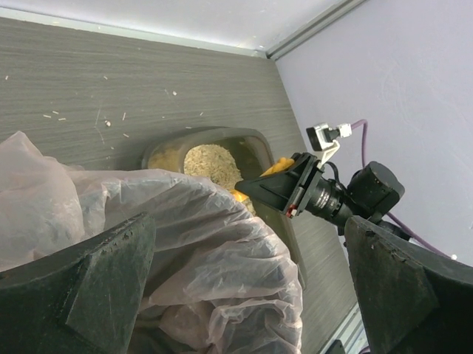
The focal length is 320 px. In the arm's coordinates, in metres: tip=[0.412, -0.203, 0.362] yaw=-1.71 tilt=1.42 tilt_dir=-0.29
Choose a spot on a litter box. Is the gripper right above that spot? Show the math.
Litter box: pixel (174, 147)
Where the gripper would land: (43, 291)
Error right in the picture ≈ 0.096 m
Error up in the picture ≈ 0.205 m
Picture right, in the arm's axes = (cos(yaw), sin(yaw)) = (cos(-1.71), sin(-1.71)) = (-0.139, -0.990)
Picture up, in the arm's axes = (-sin(yaw), cos(yaw)) = (0.990, -0.139)
Move = error right * picture right + error up * picture up = 0.096 * (-0.139, -0.990) + 0.205 * (0.990, -0.139) = (0.190, -0.124) m
Target = tip + move = (0.412, -0.203) + (0.190, -0.124) = (0.602, -0.327) m
Length of the move = sqrt(0.190^2 + (-0.124)^2) = 0.227 m
Lined up (within 0.02 m)? 0.227 >= 0.02, so no
